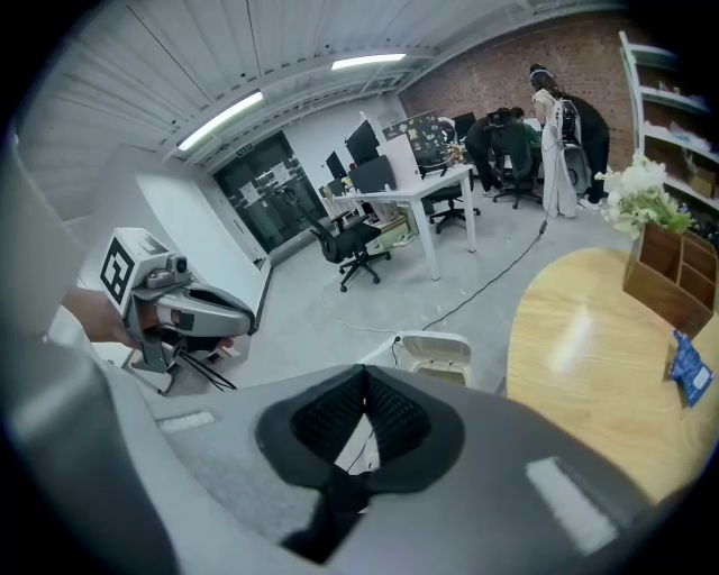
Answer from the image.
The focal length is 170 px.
dist the spot at pixel (233, 183) to the bin at (439, 353) in centimetres? No need to be exact. Reply in plain English.
Between the spot at pixel (233, 183) and the bin at (439, 353), the distance is 488 cm.
Camera-to-bin at (439, 353) range in centimetres? No need to be exact. Reply in plain English.
The bin at (439, 353) has a depth from the camera of 46 cm.
Quick one: depth of the spot at pixel (461, 152) in centimetres? No need to be exact. Reply in plain English.
The scene depth at the spot at pixel (461, 152) is 96 cm.
